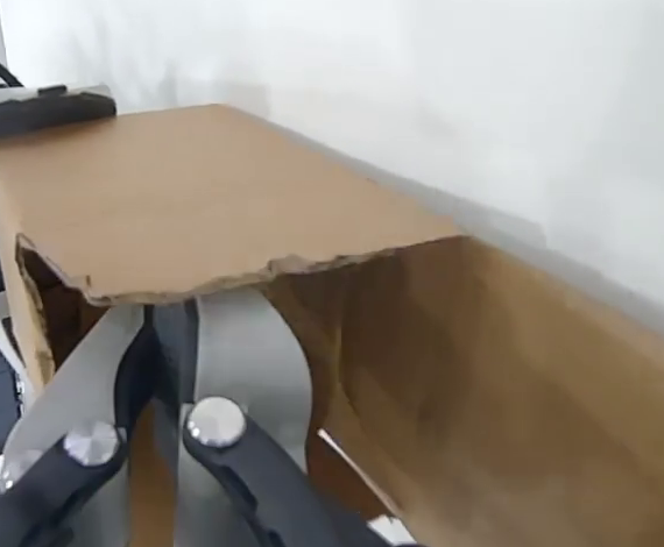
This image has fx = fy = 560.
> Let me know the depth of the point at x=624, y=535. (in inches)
It's about 3.7 in away.
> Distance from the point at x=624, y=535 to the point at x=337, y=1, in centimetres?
It comes to 11.9 cm.
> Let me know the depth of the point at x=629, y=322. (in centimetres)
Around 9.1 cm.
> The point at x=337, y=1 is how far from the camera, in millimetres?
It's 134 mm away.
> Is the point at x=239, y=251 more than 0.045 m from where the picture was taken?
yes
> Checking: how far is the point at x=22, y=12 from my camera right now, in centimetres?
Maybe 41.8 cm.
